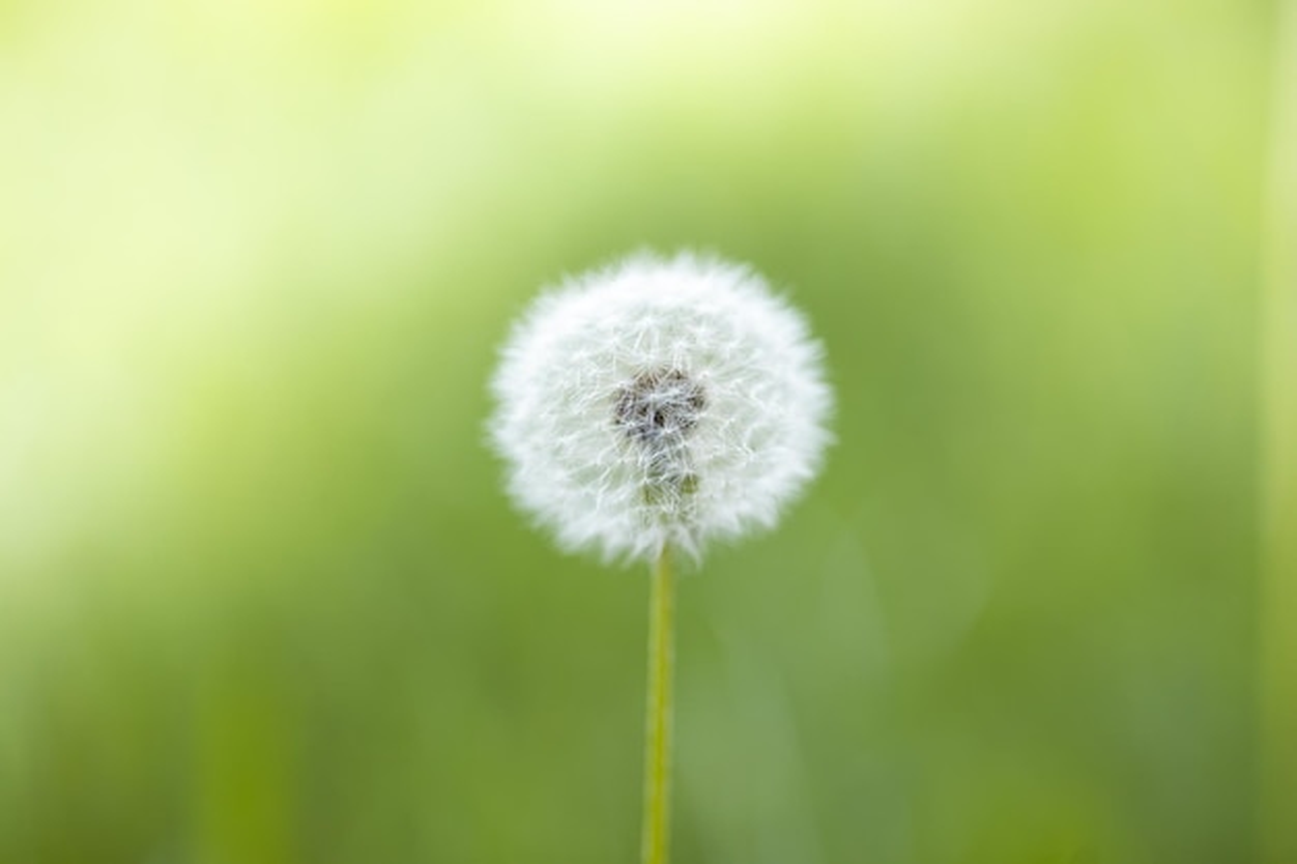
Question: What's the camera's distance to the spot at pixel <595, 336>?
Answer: 11.1 inches

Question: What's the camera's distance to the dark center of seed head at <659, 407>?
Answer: 10.8 inches

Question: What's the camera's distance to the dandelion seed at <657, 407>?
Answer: 10.8 inches

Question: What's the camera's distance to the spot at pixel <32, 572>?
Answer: 14.6 inches

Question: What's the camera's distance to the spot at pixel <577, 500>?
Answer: 11.1 inches

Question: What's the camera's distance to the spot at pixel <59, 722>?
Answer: 14.3 inches

